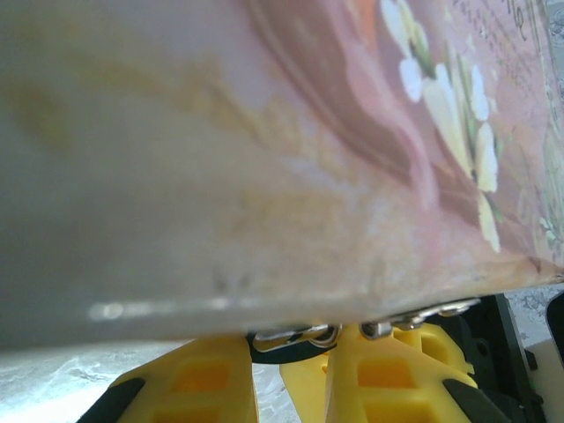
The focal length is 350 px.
The depth of the spot at x=498, y=390 is 0.127 metres.
The z-distance from the camera to the spot at x=377, y=384 is 0.069 metres.
The direct distance between the spot at x=498, y=390 and the spot at x=152, y=386 works out to 0.128 metres.
The spot at x=538, y=367 sits 0.140 metres from the camera.
Between the spot at x=22, y=397 and the spot at x=530, y=377, the one more in the foreground is the spot at x=22, y=397.
Of the two, the spot at x=473, y=329 and the spot at x=152, y=386, the farther is the spot at x=473, y=329.
